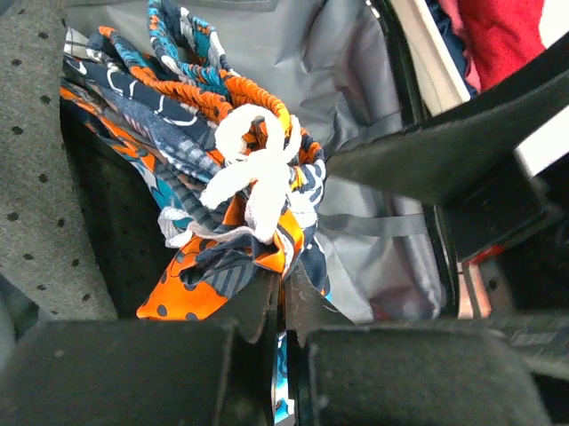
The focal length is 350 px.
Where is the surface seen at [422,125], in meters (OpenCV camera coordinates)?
(0.064, -0.043, 0.162)

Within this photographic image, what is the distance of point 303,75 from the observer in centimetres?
42.6

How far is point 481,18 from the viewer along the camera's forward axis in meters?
0.462

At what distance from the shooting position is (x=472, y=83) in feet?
1.694

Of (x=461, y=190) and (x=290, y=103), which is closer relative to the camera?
(x=461, y=190)

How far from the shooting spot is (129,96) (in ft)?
0.524

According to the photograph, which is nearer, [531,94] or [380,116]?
[531,94]

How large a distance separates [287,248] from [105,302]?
135mm

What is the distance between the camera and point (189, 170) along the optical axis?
0.473 feet

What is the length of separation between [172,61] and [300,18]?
0.255 m

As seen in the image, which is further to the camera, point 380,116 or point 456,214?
point 380,116

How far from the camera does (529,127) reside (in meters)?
0.153

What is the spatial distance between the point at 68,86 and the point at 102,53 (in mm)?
25

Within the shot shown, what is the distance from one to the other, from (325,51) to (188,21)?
267 mm

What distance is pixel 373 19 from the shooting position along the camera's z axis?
0.361m

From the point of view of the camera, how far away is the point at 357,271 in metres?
0.427

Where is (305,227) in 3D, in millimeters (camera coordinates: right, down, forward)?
(7, 4, 129)
